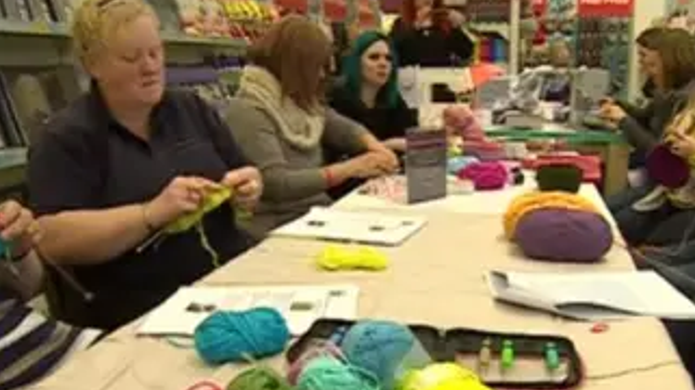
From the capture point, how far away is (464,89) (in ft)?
13.4

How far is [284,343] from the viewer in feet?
3.49

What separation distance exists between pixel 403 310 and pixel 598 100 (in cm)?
388

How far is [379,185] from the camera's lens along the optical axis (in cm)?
248

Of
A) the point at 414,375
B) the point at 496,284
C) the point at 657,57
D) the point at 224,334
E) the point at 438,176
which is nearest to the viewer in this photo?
the point at 414,375

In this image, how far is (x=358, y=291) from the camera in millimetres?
1333

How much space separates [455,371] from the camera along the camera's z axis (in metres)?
0.76

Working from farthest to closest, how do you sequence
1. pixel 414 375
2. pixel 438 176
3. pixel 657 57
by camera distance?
pixel 657 57 → pixel 438 176 → pixel 414 375

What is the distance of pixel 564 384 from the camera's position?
0.90 m

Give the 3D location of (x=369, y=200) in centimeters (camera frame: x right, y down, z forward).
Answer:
(7, 2, 225)

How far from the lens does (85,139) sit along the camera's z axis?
1731mm

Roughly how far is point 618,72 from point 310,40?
6307 mm

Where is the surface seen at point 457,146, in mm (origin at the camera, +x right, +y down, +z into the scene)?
(476, -204, 3160)

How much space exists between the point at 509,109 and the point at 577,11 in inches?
177

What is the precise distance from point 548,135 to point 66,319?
9.05 feet

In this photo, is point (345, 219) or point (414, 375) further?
point (345, 219)

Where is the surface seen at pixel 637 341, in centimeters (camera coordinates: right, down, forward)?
(43, 21, 104)

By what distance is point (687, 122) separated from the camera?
9.30 ft

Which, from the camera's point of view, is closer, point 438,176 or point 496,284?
point 496,284

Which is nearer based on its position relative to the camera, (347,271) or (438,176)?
(347,271)

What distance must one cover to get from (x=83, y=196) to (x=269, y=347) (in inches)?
33.6

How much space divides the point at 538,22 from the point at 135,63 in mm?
6992

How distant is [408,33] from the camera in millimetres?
5048
